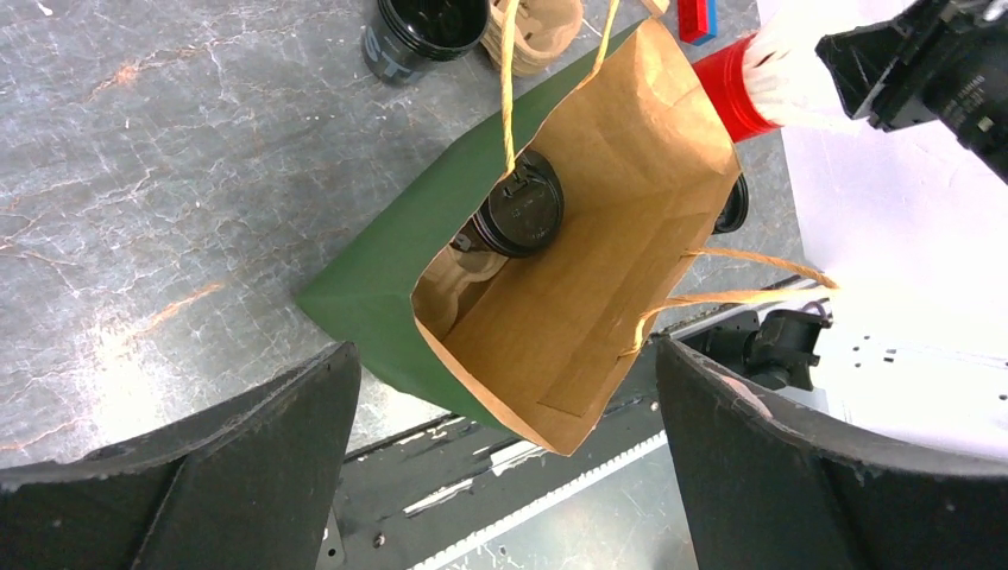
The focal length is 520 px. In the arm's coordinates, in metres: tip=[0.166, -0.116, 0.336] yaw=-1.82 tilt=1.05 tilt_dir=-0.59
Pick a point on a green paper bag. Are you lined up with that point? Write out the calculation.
Green paper bag: pixel (523, 371)
Spot straight below the gripper: (312, 334)
Error right in the picture ~ 0.096 m
Error up in the picture ~ -0.022 m
Picture right, in the arm's axes = (cos(yaw), sin(yaw)) = (cos(-1.82), sin(-1.82)) = (-0.247, -0.969)
Picture up, in the arm's axes = (-sin(yaw), cos(yaw)) = (0.969, -0.247)
Move = error right * picture right + error up * picture up = 0.096 * (-0.247, -0.969) + (-0.022) * (0.969, -0.247) = (-0.045, -0.088) m
Goal = tip + move = (0.166, -0.116) + (-0.045, -0.088) = (0.121, -0.204) m
Length of the move = sqrt((-0.045)**2 + (-0.088)**2) = 0.099 m
Lined up (within 0.02 m)? 0.099 >= 0.02, so no
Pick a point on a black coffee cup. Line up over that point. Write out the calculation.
Black coffee cup: pixel (449, 26)
Spot straight below the gripper: (312, 334)
Error right in the picture ~ 0.091 m
Error up in the picture ~ 0.258 m
Picture right, in the arm's axes = (cos(yaw), sin(yaw)) = (cos(-1.82), sin(-1.82)) = (-0.247, -0.969)
Picture up, in the arm's axes = (-sin(yaw), cos(yaw)) = (0.969, -0.247)
Move = error right * picture right + error up * picture up = 0.091 * (-0.247, -0.969) + 0.258 * (0.969, -0.247) = (0.228, -0.152) m
Goal = tip + move = (0.166, -0.116) + (0.228, -0.152) = (0.394, -0.268) m
Length of the move = sqrt(0.228**2 + (-0.152)**2) = 0.274 m
Already lined up (within 0.02 m)? 0.274 >= 0.02, so no
